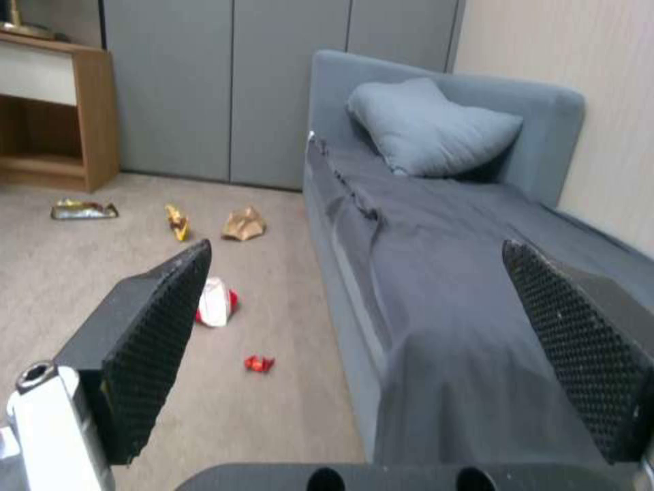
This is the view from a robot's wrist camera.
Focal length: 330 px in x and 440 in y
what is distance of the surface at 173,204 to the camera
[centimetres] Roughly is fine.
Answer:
149 cm
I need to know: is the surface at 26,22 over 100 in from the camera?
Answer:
Nope
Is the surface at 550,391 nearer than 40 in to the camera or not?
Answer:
Yep
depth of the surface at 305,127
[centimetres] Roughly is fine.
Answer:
181 cm
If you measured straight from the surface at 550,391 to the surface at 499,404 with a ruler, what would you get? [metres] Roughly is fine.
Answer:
0.08 m
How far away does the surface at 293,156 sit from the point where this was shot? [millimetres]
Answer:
1854 mm
